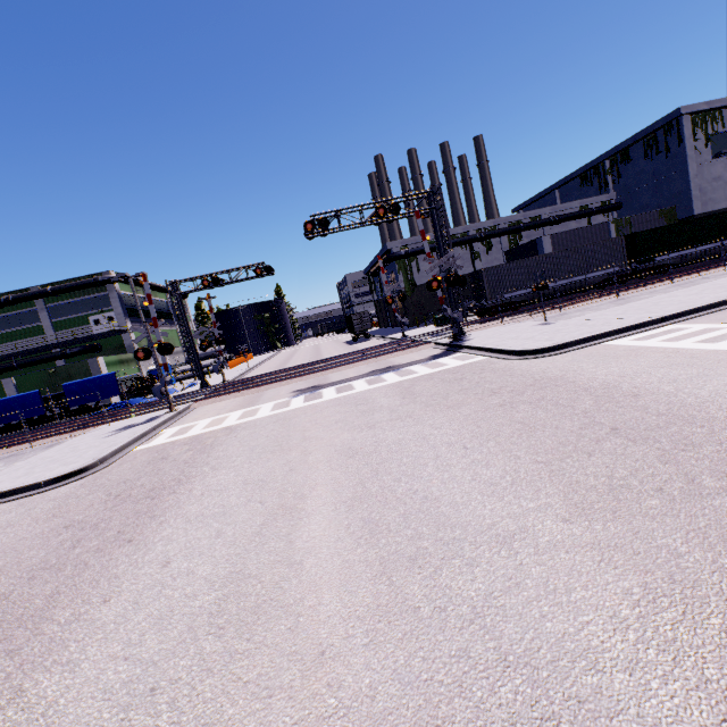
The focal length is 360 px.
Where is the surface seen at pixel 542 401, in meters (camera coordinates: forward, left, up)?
(8.38, -4.12, -0.88)

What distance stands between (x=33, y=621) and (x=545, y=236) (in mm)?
44595

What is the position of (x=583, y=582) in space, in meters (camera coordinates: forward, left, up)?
(3.35, -2.03, -2.01)

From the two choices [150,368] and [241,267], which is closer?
[241,267]

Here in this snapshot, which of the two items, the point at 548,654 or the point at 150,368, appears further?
the point at 150,368

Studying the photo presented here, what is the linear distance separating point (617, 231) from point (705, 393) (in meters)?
41.8

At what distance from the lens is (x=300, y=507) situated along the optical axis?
6102mm

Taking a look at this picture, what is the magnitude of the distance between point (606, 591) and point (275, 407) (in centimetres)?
1371

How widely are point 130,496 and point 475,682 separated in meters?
8.75

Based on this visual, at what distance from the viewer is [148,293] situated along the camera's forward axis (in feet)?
63.9

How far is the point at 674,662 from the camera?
253 cm

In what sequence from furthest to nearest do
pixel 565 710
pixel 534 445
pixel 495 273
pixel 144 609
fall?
pixel 495 273
pixel 534 445
pixel 144 609
pixel 565 710

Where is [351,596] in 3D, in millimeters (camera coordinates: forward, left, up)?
(3848, 126, -2471)

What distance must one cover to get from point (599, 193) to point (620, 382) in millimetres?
54433

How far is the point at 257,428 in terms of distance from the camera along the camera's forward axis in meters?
12.4

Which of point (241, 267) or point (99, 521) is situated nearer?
point (99, 521)

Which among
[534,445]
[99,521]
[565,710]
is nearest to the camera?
[565,710]

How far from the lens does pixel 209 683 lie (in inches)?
127

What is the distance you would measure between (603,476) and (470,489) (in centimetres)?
175

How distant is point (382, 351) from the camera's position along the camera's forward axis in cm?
2550

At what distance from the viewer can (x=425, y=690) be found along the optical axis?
2746 millimetres

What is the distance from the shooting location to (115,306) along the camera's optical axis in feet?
142

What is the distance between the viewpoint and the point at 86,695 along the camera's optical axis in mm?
3416
